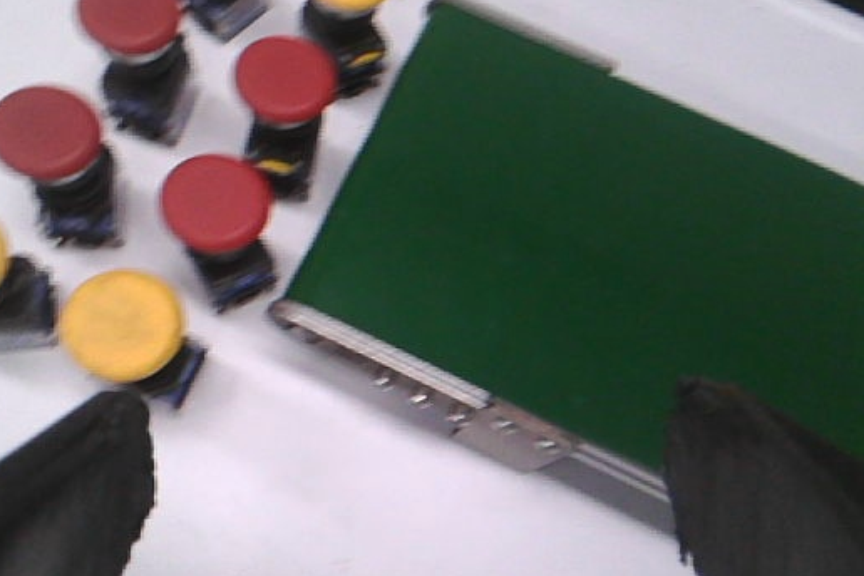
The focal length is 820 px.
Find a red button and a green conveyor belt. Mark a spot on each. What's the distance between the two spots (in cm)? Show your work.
Red button: at (287, 77), depth ≈ 30.7 cm
Green conveyor belt: at (566, 238), depth ≈ 30.7 cm
Difference across the image ≈ 12.0 cm
Depth difference = 30.7 - 30.7 = 0.0 cm
Distance = √(difference across the image² + depth difference²) = √(12.0² + 0.0²) = 12.0 cm
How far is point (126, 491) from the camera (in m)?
0.10
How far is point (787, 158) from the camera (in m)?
0.34
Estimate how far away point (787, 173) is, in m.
0.33
